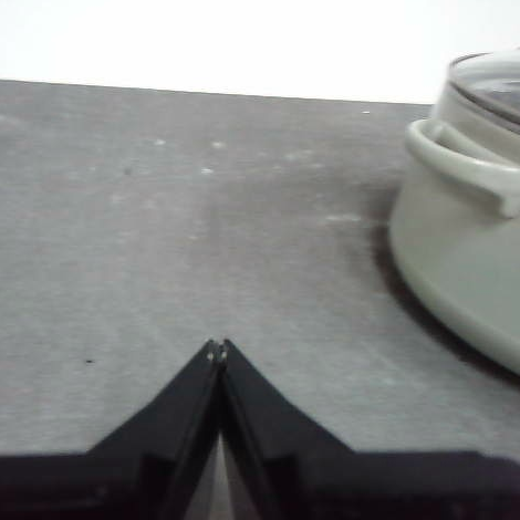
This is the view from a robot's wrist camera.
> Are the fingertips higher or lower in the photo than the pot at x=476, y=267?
In the photo, the fingertips appear lower than the pot at x=476, y=267.
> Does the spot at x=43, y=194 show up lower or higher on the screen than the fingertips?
In the photo, the spot at x=43, y=194 appears higher than the fingertips.
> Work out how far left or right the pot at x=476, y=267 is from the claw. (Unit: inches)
Roughly 5.4 in to the right.
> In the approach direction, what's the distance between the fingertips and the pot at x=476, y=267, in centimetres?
13.4 cm.
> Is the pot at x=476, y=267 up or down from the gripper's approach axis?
Shift down.
